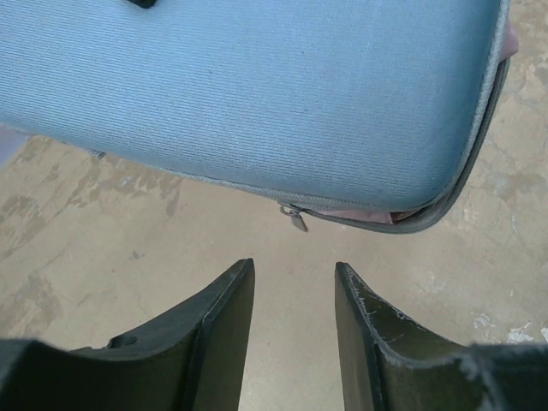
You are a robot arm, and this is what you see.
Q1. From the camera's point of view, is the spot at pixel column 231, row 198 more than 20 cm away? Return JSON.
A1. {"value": true}

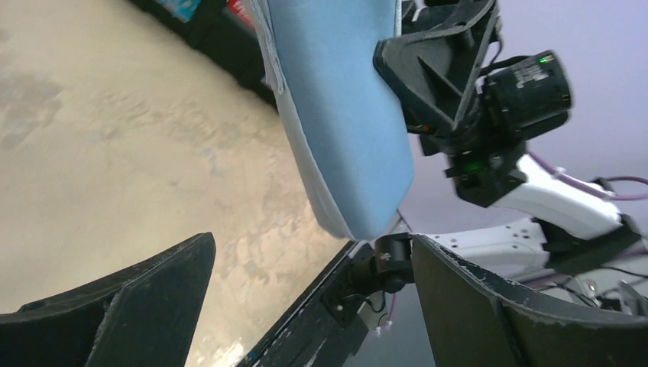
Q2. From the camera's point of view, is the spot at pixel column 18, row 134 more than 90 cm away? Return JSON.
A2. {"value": false}

